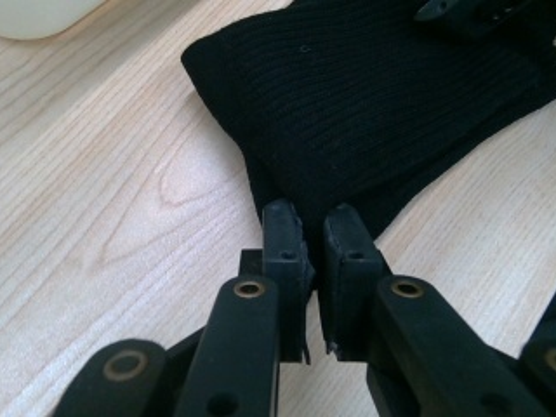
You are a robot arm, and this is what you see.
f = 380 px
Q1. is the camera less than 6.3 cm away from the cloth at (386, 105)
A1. no

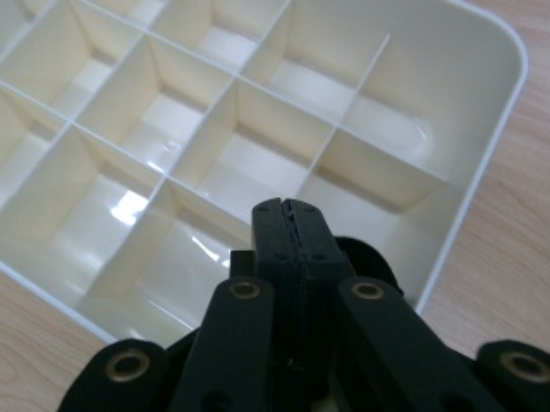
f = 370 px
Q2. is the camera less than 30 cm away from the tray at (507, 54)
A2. yes

